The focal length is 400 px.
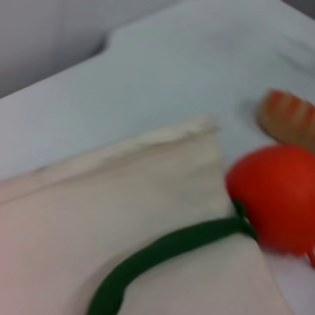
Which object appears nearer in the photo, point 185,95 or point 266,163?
point 266,163

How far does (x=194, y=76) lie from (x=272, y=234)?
0.715 feet

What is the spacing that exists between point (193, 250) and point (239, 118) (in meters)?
0.207

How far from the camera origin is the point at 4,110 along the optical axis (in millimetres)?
334

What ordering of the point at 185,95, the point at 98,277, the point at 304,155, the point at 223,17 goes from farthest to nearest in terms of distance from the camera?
1. the point at 223,17
2. the point at 185,95
3. the point at 304,155
4. the point at 98,277

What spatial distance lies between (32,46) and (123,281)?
235 millimetres

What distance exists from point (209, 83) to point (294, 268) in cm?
22.2

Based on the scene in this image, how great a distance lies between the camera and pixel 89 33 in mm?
425

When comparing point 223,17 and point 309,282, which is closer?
point 309,282

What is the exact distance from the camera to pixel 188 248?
28.3 cm

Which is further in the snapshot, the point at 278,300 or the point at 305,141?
the point at 305,141

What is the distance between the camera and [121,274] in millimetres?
252

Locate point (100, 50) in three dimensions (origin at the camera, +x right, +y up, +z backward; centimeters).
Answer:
(-6.6, 12.4, -46.5)

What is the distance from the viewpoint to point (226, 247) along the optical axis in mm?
299

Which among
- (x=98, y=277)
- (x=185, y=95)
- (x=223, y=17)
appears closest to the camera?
(x=98, y=277)

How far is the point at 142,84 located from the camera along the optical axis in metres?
0.422

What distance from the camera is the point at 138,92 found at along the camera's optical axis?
411mm

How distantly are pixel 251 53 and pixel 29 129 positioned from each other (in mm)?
342

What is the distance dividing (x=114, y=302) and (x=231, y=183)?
0.146 meters

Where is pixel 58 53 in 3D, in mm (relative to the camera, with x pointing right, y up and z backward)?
(-101, 107, -406)

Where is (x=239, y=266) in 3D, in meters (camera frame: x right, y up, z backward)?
(0.059, -0.079, -0.294)

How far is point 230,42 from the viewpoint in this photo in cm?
55.1

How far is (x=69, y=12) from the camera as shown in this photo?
1.247 ft
